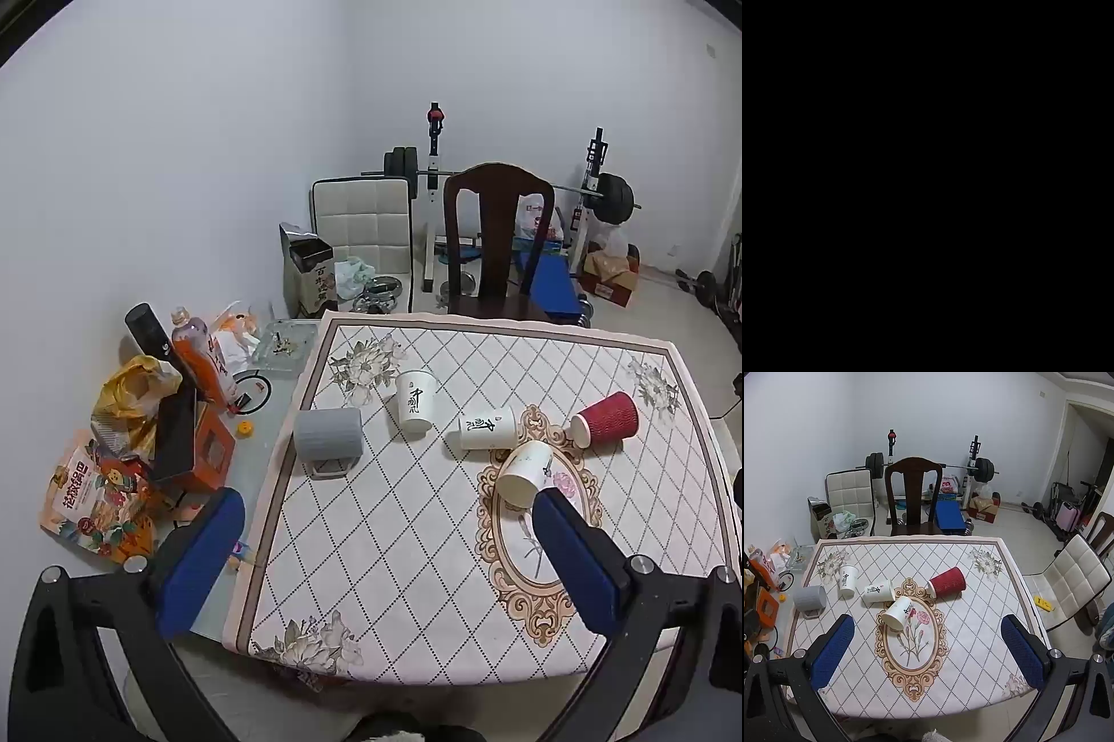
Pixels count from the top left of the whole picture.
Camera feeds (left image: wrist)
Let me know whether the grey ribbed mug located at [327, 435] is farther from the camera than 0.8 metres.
No.

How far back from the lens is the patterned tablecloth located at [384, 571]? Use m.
Maybe 0.428 metres.

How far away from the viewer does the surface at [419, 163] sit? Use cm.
It's 189.8 centimetres away.

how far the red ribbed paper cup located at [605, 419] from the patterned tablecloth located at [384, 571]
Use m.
Somewhere around 0.422 metres.

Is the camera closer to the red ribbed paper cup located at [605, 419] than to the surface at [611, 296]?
Yes.

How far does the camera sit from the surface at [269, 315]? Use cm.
That's 76.8 centimetres.

